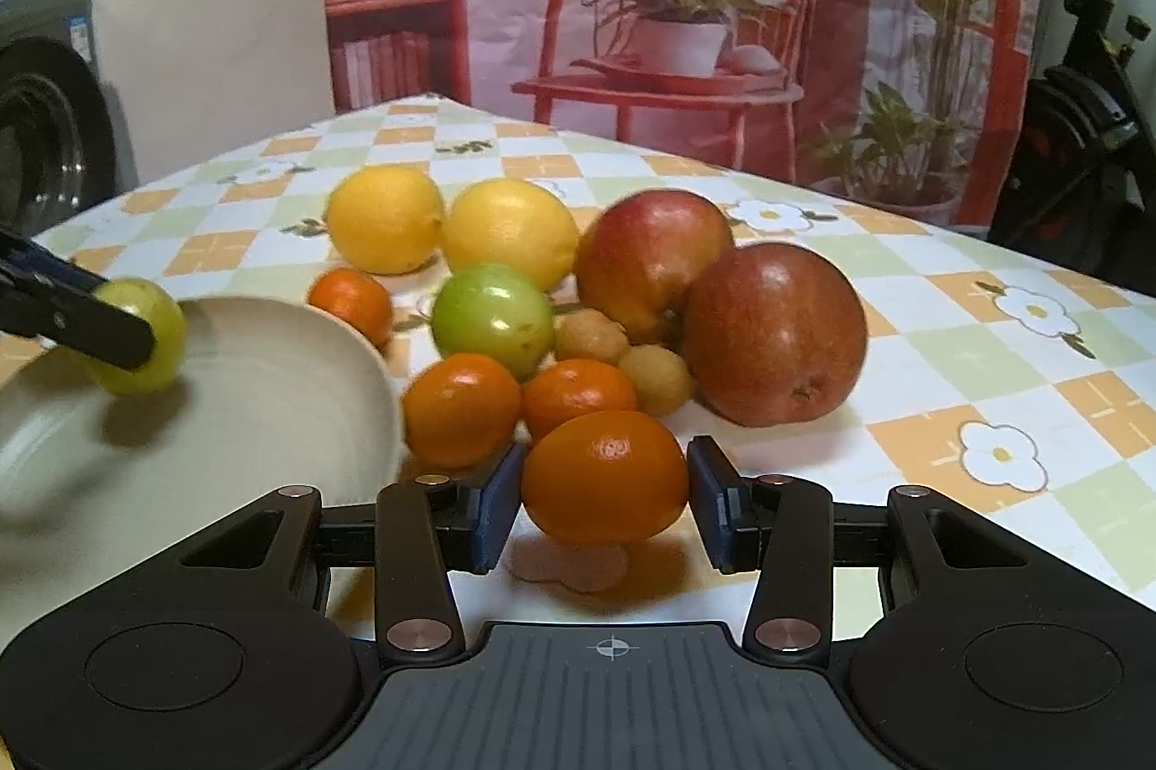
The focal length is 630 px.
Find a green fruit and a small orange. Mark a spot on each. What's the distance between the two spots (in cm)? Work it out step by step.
Green fruit: pixel (491, 311), depth ≈ 21.2 cm
Small orange: pixel (608, 478), depth ≈ 12.7 cm
Offset across the image ≈ 5.2 cm
Depth offset = 21.2 − 12.7 = 8.5 cm
Distance = √(offset across the image² + depth offset²) = √(5.2² + 8.5²) = 10.0 cm
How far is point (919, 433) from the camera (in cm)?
21.2
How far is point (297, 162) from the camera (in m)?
0.467
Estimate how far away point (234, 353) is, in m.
0.227
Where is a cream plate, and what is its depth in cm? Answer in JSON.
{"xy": [81, 481], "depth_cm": 16.4}
